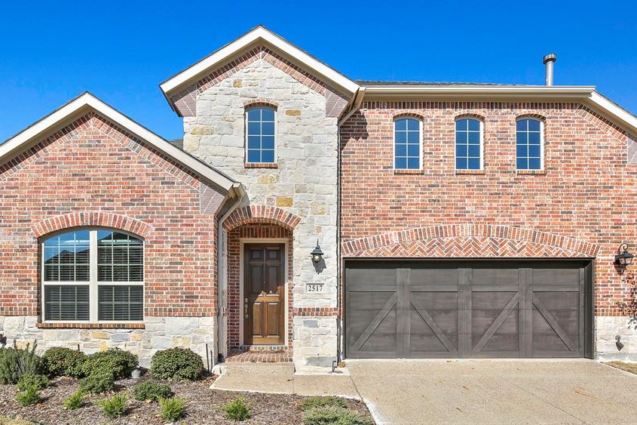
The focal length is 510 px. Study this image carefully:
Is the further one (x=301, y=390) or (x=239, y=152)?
(x=239, y=152)

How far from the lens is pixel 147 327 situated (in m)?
9.27

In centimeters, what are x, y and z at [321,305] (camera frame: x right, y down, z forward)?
(6, 191, 1042)

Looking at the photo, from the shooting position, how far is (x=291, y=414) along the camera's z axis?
22.8ft

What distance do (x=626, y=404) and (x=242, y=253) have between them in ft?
24.9

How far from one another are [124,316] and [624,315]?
34.6ft

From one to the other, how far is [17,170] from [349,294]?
23.4 feet

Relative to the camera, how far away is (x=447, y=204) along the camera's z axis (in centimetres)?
1126

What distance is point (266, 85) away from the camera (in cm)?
1070

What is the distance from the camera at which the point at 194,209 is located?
9491 mm

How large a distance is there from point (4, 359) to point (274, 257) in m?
5.51

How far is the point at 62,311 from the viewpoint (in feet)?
31.1

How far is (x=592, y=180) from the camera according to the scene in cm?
1148

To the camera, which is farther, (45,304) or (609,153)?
(609,153)

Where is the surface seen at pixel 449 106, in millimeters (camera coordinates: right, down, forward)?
(2930, -2364, 11398)

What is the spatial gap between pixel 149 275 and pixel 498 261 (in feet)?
24.4

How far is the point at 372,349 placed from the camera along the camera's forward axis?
36.7 feet

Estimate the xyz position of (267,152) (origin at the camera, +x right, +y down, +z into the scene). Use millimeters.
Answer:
(-1075, -1265, 10681)

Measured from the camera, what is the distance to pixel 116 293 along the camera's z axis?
31.1 ft

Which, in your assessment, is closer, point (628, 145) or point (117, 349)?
point (117, 349)

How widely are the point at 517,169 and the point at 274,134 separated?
18.0ft
